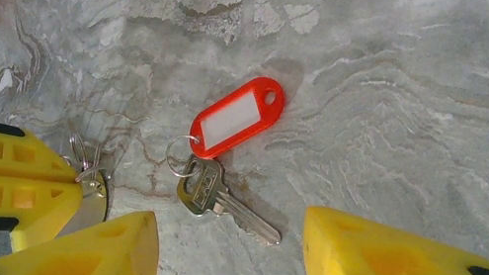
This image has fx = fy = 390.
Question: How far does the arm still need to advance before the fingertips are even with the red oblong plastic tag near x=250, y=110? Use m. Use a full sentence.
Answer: Ignoring sideways offset, the red oblong plastic tag near x=250, y=110 is ahead of the fingertips along the gripper's axis by 0.068m.

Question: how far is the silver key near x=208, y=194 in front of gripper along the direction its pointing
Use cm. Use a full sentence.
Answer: Moving straight along its axis, the tool tip reaches the level of the silver key near x=208, y=194 after 5.6cm.

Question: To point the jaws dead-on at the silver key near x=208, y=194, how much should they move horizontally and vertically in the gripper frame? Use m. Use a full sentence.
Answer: The in-plane displacement from the gripper axis to the silver key near x=208, y=194 amounts to 0.008m left and 0.039m down.

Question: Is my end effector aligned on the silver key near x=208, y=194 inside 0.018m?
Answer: no

